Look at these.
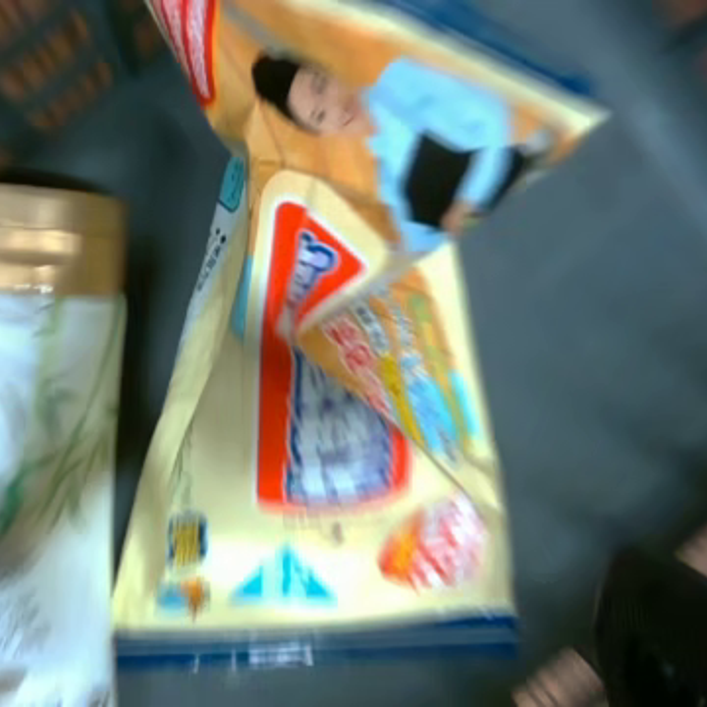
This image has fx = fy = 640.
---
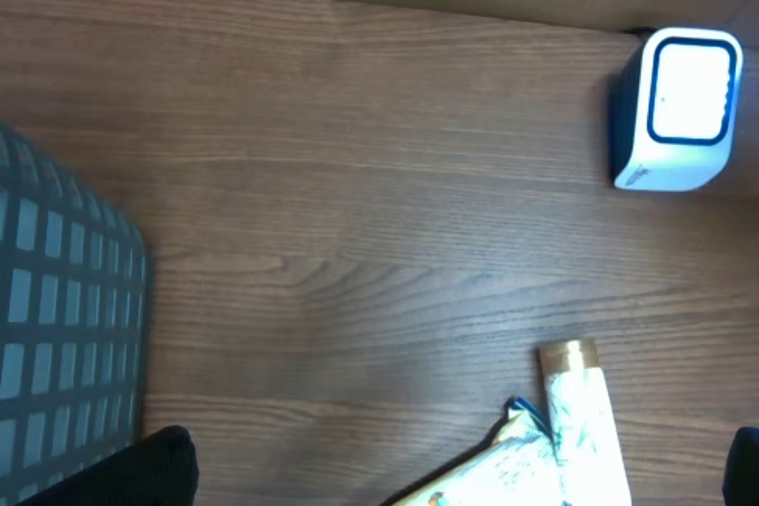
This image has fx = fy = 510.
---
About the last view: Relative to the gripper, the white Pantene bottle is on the right.
